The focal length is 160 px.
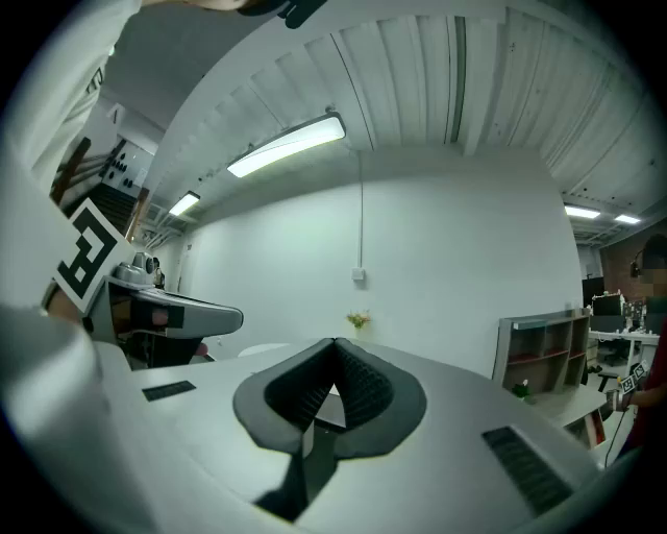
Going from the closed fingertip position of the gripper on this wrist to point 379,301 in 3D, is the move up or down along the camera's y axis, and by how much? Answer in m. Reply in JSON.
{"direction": "down", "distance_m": 0.218}

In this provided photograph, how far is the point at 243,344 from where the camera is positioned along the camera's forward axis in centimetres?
148.7

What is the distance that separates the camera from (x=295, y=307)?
1.326 meters

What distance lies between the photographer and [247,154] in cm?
107.3

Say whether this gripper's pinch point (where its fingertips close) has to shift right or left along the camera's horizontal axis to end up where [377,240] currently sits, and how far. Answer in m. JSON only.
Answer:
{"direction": "right", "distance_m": 0.318}

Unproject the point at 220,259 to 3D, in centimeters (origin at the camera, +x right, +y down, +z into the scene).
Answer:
(-165.8, -5.9, 196.8)

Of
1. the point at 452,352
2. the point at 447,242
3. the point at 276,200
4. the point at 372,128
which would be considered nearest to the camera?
the point at 452,352

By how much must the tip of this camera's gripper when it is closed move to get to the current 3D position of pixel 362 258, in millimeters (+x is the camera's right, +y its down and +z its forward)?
(200, -93, 1085)

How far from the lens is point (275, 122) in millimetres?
1101

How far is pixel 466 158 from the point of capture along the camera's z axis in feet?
3.288

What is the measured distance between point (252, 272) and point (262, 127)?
147.7 cm

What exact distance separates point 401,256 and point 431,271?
9.26 inches

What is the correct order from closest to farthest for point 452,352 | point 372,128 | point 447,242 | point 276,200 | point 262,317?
point 452,352 → point 447,242 → point 372,128 → point 262,317 → point 276,200

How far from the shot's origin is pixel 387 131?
3.807 ft

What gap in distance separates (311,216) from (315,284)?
0.648 m

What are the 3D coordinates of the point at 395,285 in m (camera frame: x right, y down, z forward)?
(0.409, 0.153, 1.060)

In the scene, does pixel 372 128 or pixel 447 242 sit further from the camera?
pixel 372 128

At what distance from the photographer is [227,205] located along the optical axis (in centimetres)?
222.8

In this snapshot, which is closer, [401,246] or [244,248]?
[401,246]

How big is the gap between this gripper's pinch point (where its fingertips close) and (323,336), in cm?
119.1

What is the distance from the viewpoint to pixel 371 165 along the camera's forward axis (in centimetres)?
134.3

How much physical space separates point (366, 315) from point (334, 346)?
0.968 meters

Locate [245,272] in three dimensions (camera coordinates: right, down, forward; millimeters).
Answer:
(-1051, 108, 1679)

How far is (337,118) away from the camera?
2.584 ft

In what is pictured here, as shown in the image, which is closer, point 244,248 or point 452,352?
point 452,352

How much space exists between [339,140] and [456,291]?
1612 mm

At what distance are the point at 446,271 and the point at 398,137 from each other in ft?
4.145
